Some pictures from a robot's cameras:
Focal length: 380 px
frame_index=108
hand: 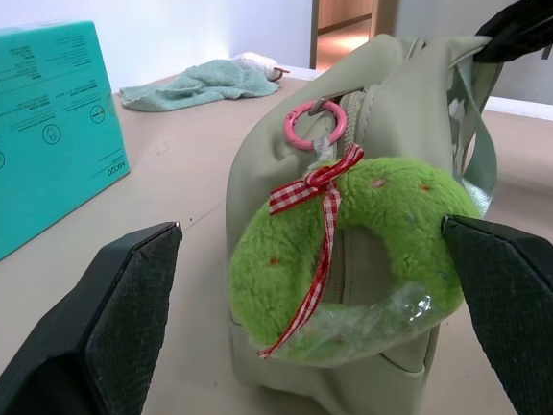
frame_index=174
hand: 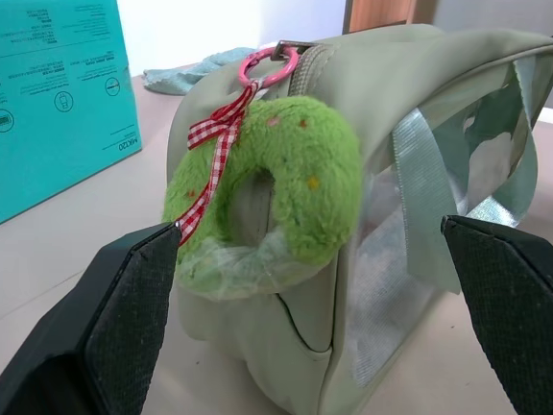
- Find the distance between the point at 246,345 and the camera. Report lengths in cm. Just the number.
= 15.8
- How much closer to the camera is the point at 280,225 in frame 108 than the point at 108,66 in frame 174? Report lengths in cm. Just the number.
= 24.5
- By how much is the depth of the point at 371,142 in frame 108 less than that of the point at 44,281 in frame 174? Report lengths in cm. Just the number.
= 11.6
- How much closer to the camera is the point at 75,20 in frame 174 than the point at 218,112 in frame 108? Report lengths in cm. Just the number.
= 28.3
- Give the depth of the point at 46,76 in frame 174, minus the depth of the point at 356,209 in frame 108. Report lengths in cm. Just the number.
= 19.8
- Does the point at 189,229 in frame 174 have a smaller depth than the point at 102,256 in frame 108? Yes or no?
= no
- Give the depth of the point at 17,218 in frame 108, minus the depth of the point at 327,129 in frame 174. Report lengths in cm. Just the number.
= 20.6
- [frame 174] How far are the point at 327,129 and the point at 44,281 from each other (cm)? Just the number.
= 23.9
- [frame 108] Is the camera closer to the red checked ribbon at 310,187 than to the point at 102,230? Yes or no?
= yes
